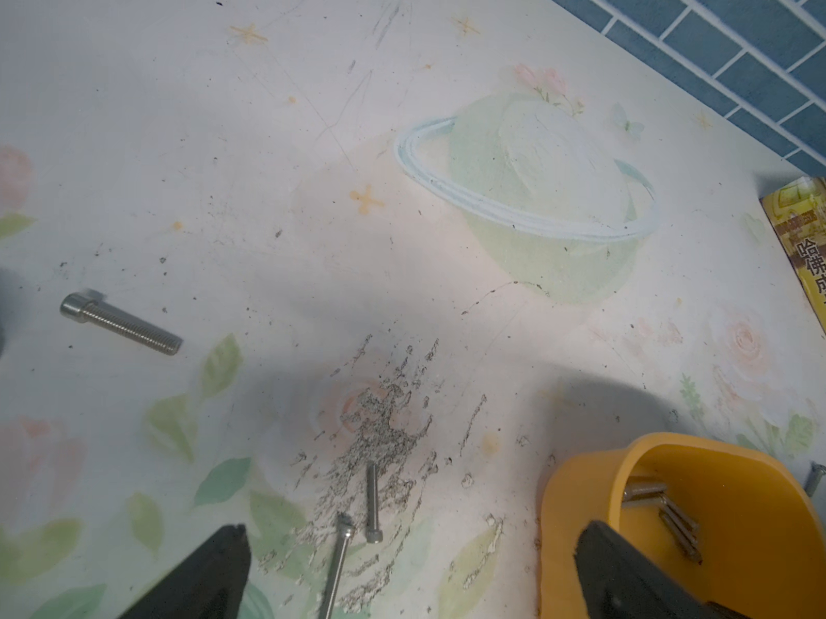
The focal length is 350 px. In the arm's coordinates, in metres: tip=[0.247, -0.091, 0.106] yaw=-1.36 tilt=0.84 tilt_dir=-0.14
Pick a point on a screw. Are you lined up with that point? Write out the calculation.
Screw: at (79, 308)
Going straight down, the gripper lands at: (343, 490)
Error right in the picture ≈ -0.131 m
Error up in the picture ≈ 0.080 m
Picture right, in the arm's axes = (cos(yaw), sin(yaw)) = (cos(-1.36), sin(-1.36)) = (0.209, -0.978)
Picture up, in the arm's axes = (-sin(yaw), cos(yaw)) = (0.978, 0.209)
Move = error right · picture right + error up · picture up = -0.131 · (0.209, -0.978) + 0.080 · (0.978, 0.209) = (0.051, 0.145) m
New position = tip + move = (0.247, -0.091) + (0.051, 0.145) = (0.298, 0.054) m
Distance to move = √(0.051² + 0.145²) = 0.154 m
Lined up (within 0.02 m)? 0.154 ≥ 0.02, so no
